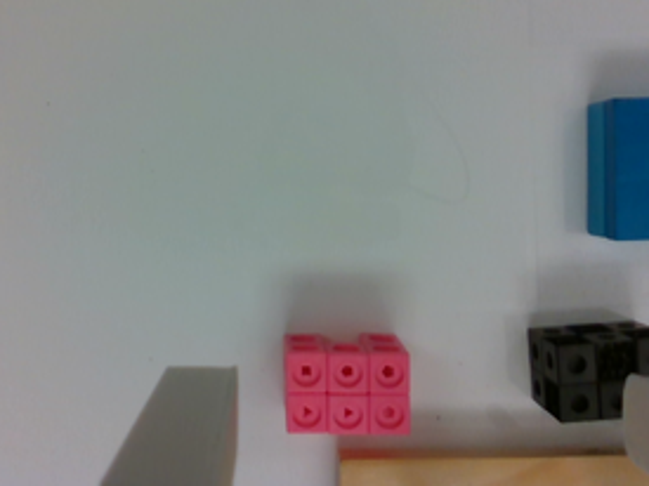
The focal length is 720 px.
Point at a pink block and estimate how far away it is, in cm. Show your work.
Location: (303, 350)
Endpoints: (286, 363), (326, 363)
Span in the image = 326 - 286 = 40 px
Physical span ≈ 1.9 cm
Depth = focal length · physical span / span in the image = 720 · 1.9 / 40 = 34.2 cm
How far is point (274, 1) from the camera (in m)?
0.373
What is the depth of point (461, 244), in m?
0.377
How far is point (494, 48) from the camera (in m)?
0.375
